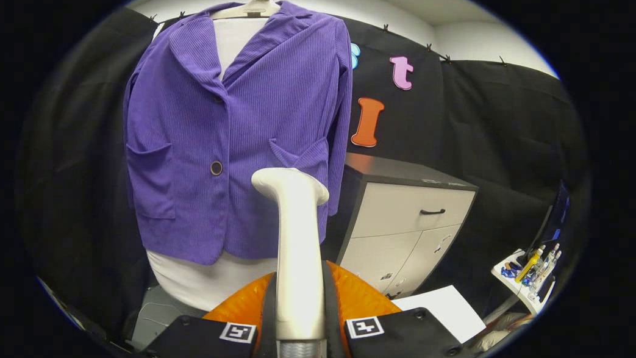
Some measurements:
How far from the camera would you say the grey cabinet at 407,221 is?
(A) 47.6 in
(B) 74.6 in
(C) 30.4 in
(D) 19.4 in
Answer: D
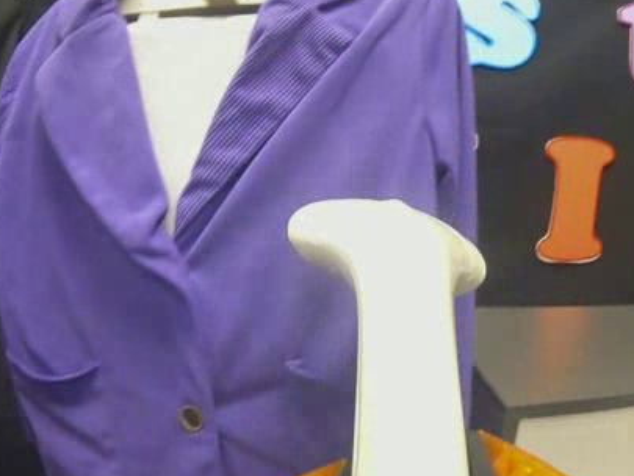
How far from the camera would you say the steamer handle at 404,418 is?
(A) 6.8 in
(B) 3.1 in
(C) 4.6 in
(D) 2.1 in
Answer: C
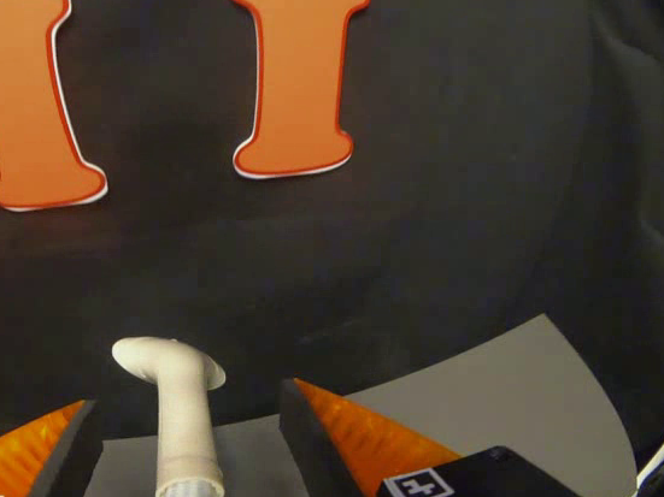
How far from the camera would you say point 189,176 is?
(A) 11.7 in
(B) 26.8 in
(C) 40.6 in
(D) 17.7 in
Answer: D
